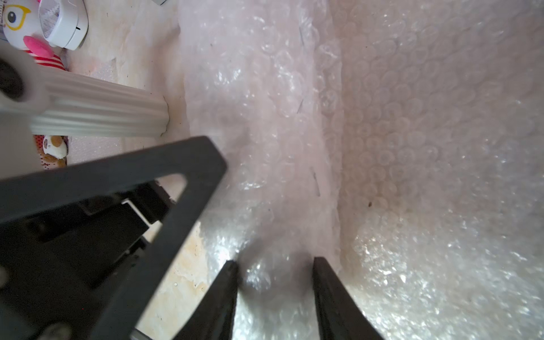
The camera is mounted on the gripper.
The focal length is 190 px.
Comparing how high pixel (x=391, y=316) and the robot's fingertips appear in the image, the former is lower.
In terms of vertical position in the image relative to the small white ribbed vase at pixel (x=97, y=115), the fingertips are further down.
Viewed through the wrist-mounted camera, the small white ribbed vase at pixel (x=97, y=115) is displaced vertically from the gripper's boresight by 4.5 cm up.
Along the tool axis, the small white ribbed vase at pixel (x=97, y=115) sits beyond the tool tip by 13.3 cm.
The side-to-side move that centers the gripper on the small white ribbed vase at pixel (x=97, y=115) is 18.3 cm to the left.
